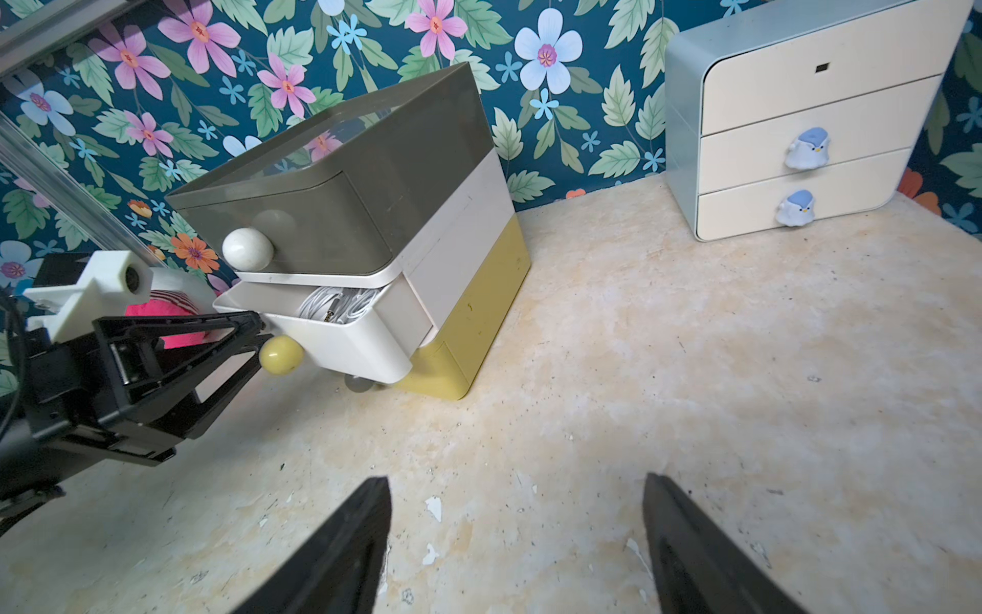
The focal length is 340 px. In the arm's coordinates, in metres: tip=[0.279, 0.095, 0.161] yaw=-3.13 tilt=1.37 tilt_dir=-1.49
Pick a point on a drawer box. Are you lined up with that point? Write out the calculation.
Drawer box: pixel (874, 122)
Going straight down, the gripper lands: below the image
Gap right in the image ≈ 0.302 m
Gap up in the image ≈ 0.277 m
Image right, in the arm's axes = (cos(yaw), sin(yaw)) = (cos(-3.13), sin(-3.13)) = (-1.000, -0.012)
Image up, in the arm's axes = (-sin(yaw), cos(yaw)) = (0.012, -1.000)
Move = gap right · image right + gap up · image up = 0.302 · (-1.000, -0.012) + 0.277 · (0.012, -1.000) = (-0.299, -0.281) m
New position = tip + move = (0.279, 0.095) + (-0.299, -0.281) = (-0.020, -0.186) m
Distance to move = √((-0.299)² + (-0.281)²) = 0.410 m
Lined up (within 0.02 m)? 0.410 ≥ 0.02, so no
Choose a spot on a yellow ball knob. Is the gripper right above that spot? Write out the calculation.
Yellow ball knob: pixel (281, 354)
Going straight down, the gripper lands: below the image
Gap right in the image ≈ -0.198 m
Gap up in the image ≈ 0.138 m
Image right, in the arm's axes = (cos(yaw), sin(yaw)) = (cos(-3.13), sin(-3.13)) = (-1.000, -0.012)
Image up, in the arm's axes = (-sin(yaw), cos(yaw)) = (0.012, -1.000)
Move = gap right · image right + gap up · image up = -0.198 · (-1.000, -0.012) + 0.138 · (0.012, -1.000) = (0.200, -0.136) m
New position = tip + move = (0.279, 0.095) + (0.200, -0.136) = (0.479, -0.041) m
Distance to move = √(0.200² + (-0.136)²) = 0.242 m
Lined up (within 0.02 m)? 0.242 ≥ 0.02, so no
